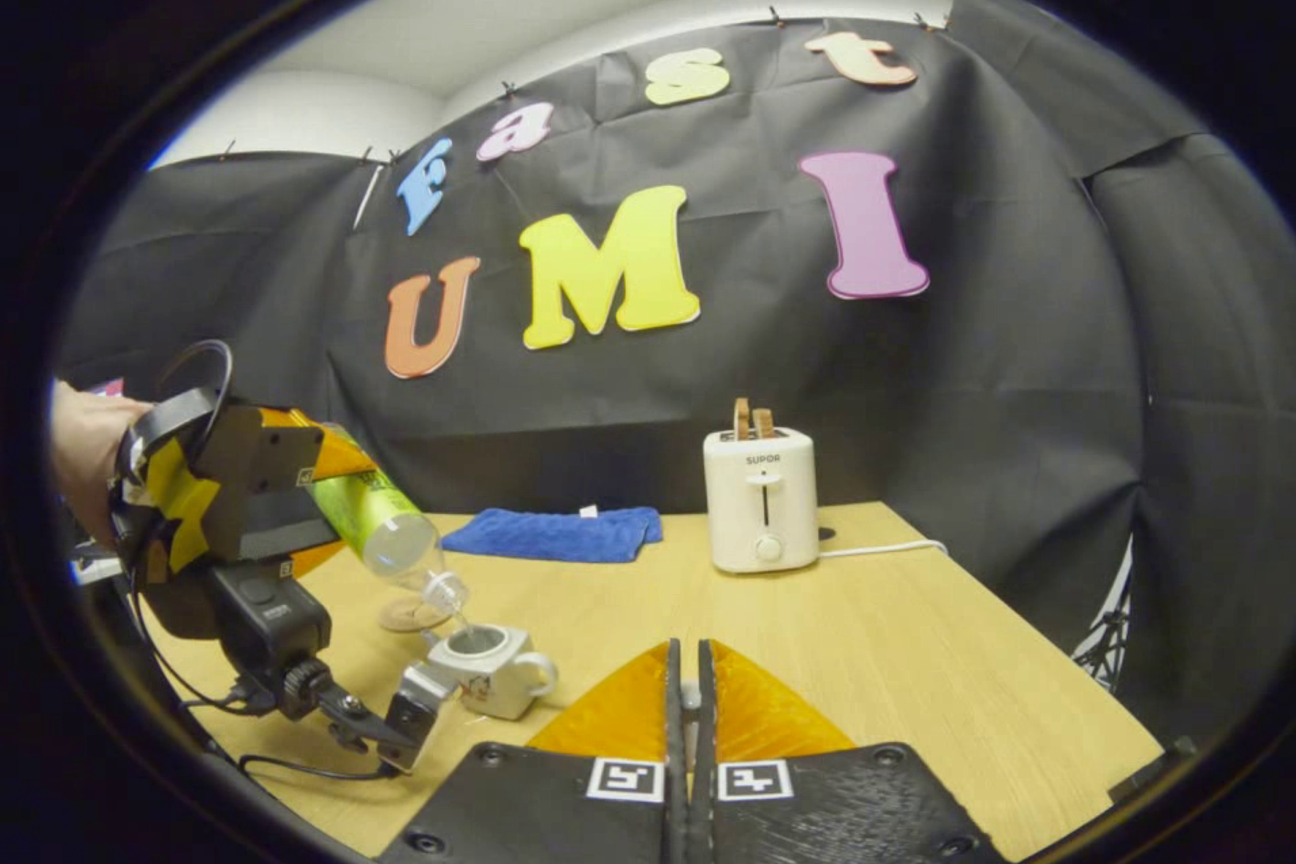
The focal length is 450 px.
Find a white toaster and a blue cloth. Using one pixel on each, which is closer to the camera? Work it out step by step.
White toaster: pixel (761, 494), depth ≈ 46.9 cm
Blue cloth: pixel (599, 539), depth ≈ 63.7 cm
Comparison: 46.9 < 63.7
Closer: white toaster
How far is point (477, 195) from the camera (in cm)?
82.5
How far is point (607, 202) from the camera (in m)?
0.705
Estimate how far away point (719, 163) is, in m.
0.619
